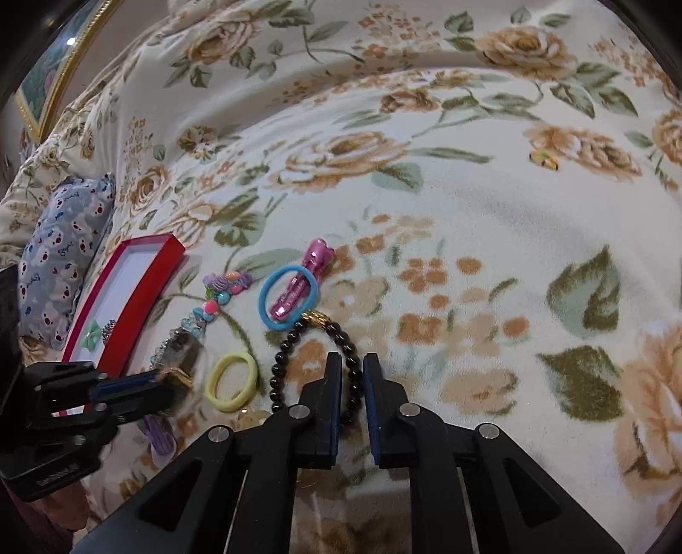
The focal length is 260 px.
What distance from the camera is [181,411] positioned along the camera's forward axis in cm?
14.0

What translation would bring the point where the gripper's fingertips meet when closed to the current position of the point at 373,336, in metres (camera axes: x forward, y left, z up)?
(0.006, -0.013, 0.013)

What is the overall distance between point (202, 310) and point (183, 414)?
0.279 feet

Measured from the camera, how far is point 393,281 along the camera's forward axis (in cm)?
14.9

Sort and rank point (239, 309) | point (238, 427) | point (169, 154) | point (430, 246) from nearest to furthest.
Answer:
point (238, 427) → point (430, 246) → point (239, 309) → point (169, 154)

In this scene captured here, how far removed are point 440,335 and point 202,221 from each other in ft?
1.053

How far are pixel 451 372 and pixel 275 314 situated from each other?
108 millimetres

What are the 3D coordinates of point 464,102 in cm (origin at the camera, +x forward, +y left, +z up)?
(25.3, -15.7, 25.2)

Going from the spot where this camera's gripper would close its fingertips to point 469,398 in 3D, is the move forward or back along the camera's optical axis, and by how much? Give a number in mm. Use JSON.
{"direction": "back", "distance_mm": 30}

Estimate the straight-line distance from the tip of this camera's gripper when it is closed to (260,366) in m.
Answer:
0.056

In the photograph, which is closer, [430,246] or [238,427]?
[238,427]

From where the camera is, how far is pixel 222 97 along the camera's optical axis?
1.230 ft

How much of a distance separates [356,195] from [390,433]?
0.177 metres

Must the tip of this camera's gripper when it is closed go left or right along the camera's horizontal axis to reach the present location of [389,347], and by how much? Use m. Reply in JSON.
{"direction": "right", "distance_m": 0.021}

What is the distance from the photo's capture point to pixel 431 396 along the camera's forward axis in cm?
10.6

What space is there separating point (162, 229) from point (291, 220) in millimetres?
291

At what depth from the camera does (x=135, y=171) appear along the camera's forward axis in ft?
1.524

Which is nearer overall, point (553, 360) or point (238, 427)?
point (553, 360)

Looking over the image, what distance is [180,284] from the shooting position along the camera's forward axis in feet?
0.768

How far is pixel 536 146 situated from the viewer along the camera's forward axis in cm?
17.2

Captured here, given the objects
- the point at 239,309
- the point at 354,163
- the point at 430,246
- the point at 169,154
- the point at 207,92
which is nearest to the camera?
the point at 430,246

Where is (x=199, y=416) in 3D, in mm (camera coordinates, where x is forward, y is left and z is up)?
(134, 93, -79)

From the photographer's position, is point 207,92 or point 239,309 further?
point 207,92

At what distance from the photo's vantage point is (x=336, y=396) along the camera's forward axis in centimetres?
9.1

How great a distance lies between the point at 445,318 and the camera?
0.125 metres

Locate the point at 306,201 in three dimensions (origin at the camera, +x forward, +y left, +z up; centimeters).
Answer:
(22.4, 3.5, 8.2)

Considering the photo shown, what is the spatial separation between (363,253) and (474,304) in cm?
7.7
